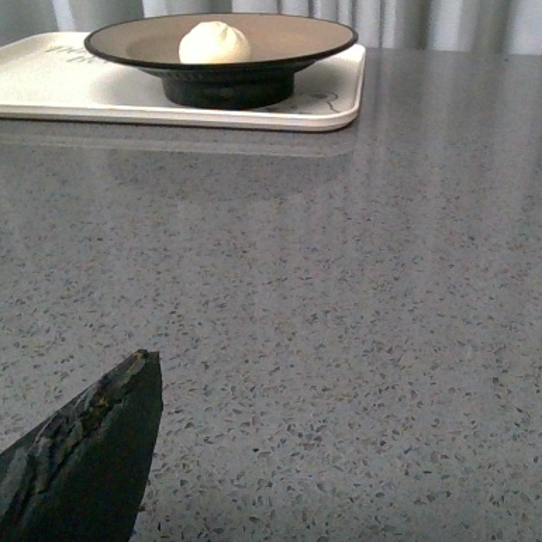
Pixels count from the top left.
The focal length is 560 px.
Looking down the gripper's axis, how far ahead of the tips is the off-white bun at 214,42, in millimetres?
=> 377 mm
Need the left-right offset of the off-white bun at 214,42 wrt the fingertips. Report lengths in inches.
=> 3.9 in left
